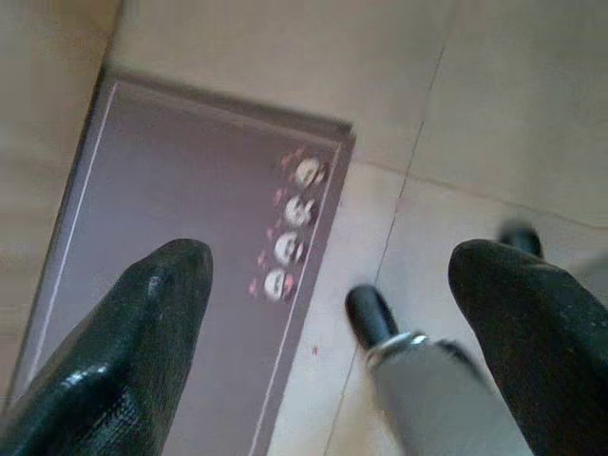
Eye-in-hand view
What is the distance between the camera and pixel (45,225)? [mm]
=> It's roughly 645 mm from the lens.
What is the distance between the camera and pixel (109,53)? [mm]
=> It's roughly 671 mm from the lens.
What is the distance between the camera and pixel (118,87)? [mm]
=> It's roughly 674 mm from the lens.
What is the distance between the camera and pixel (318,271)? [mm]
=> It's roughly 647 mm from the lens.
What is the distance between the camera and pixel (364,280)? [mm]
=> It's roughly 644 mm from the lens.
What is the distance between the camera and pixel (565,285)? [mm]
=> It's roughly 70 mm from the lens.
